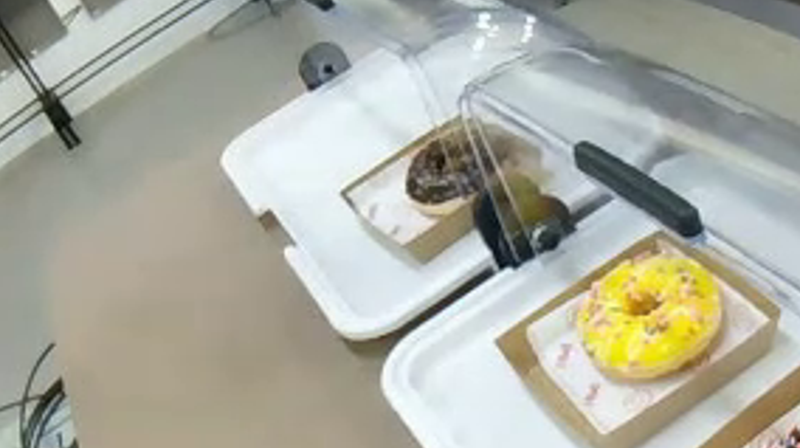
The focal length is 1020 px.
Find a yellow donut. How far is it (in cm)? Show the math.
Pixel: (652, 316)
Endpoints: (585, 338), (718, 294)
Span in pixels = √((718 − 585)² + (338 − 294)²) = 140 px
Real span ≈ 8.9 cm
Distance from the camera = focal length × real span ÷ span in pixels = 1020 × 8.9 ÷ 140 = 64.8 cm
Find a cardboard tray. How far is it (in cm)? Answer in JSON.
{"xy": [514, 342], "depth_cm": 67.2}
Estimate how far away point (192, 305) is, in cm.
91.5
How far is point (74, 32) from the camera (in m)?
3.802
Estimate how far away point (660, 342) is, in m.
0.618
